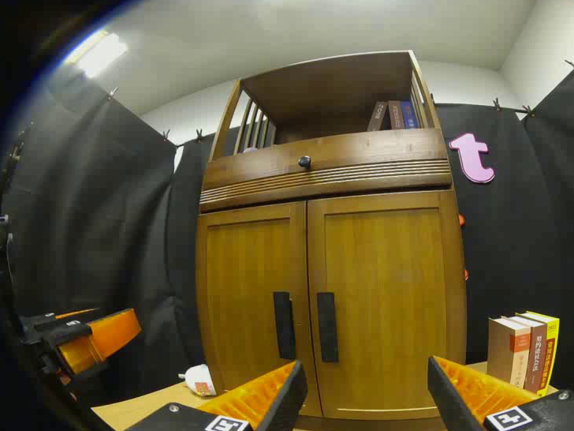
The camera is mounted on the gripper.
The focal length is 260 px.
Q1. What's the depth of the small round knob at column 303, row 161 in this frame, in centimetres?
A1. 52.3 centimetres

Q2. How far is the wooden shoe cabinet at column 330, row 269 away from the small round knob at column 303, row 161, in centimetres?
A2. 25.8 centimetres

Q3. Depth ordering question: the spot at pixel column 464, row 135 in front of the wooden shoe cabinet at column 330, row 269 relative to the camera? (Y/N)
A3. N

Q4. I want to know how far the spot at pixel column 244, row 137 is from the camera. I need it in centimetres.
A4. 93.3 centimetres

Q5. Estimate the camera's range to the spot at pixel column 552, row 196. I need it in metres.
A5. 0.664 metres

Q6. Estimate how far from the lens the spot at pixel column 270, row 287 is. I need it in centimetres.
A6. 49.9 centimetres

